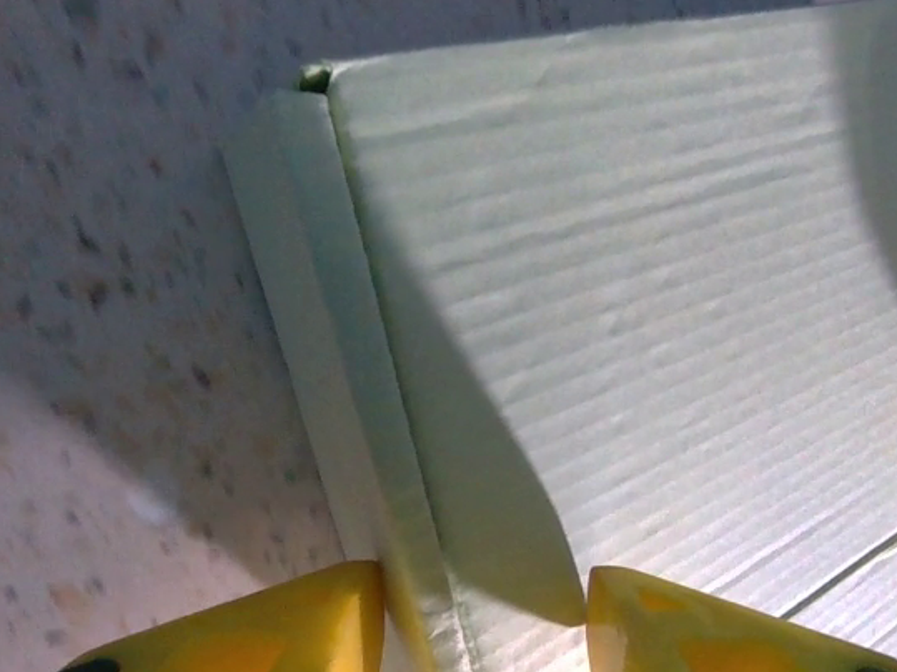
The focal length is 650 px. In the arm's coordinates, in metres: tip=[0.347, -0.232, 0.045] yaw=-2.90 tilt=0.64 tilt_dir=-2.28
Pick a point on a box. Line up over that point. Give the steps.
Box: at (643, 296)
Where the gripper would land: (484, 599)
Offset right in the image ≈ 0.018 m
Offset up in the image ≈ 0.043 m
Image right, in the arm's axes = (cos(yaw), sin(yaw)) = (cos(-2.90), sin(-2.90)) = (-0.971, -0.239)
Image up, in the arm's axes = (-sin(yaw), cos(yaw)) = (0.239, -0.971)
Move = offset right × image right + offset up × image up = 0.018 × (-0.971, -0.239) + 0.043 × (0.239, -0.971) = (-0.007, -0.046) m
Goal = tip + move = (0.347, -0.232) + (-0.007, -0.046) = (0.340, -0.278) m
Distance to move = √((-0.007)² + (-0.046)²) = 0.047 m
Already lined up (within 0.02 m)? 0.047 ≥ 0.02, so no
